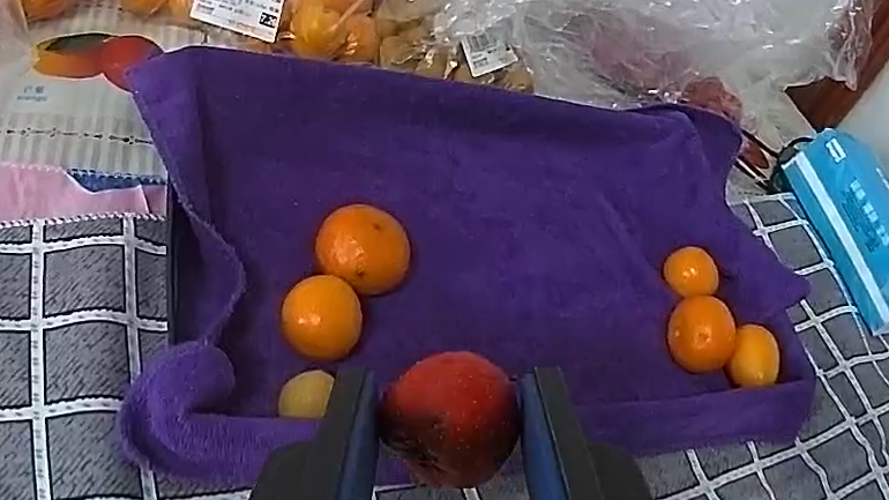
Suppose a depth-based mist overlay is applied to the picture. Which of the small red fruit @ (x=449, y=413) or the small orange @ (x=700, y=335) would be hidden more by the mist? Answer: the small orange
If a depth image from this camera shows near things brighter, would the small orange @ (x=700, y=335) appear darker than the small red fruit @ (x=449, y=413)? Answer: yes
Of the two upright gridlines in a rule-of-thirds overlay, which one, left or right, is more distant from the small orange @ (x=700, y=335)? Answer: left
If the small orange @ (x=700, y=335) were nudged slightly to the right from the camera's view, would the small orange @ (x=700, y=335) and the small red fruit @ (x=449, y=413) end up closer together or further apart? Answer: further apart
